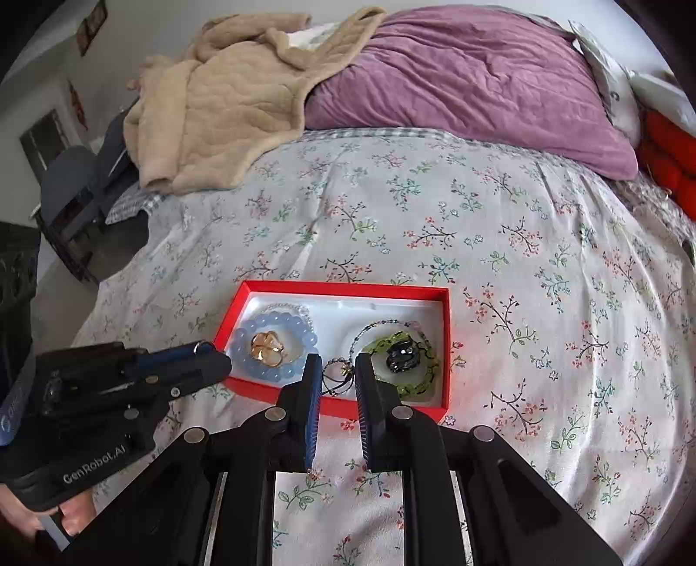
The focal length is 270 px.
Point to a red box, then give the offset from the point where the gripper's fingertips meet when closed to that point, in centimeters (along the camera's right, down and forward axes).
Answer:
(446, 344), offset (7.0, -0.3, 3.9)

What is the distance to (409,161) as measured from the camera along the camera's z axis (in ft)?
1.135

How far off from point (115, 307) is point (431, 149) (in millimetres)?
617

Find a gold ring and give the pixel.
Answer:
(266, 346)

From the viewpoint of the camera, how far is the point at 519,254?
248mm

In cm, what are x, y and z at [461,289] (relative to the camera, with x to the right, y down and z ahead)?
(11.8, -0.5, 24.3)

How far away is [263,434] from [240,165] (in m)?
0.502

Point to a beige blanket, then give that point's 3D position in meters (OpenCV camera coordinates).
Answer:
[218, 100], at (-0.353, -0.558, 0.562)

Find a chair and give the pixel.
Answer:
[74, 196]

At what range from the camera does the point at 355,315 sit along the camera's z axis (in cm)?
21.7

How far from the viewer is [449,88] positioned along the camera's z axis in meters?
0.390

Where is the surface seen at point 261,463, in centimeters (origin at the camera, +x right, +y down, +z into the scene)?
(-2.1, 4.4, 5.7)

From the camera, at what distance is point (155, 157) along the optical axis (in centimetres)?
52.5

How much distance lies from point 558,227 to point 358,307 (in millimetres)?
270

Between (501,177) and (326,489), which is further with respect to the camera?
(501,177)

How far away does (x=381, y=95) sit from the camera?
0.449 metres

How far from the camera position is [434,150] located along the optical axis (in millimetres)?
354

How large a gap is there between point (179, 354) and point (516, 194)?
38.9cm

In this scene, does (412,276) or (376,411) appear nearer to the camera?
(376,411)

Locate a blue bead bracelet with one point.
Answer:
(244, 344)

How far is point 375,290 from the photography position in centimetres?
20.9

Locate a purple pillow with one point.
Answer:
(470, 74)

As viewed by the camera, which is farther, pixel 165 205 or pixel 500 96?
pixel 165 205
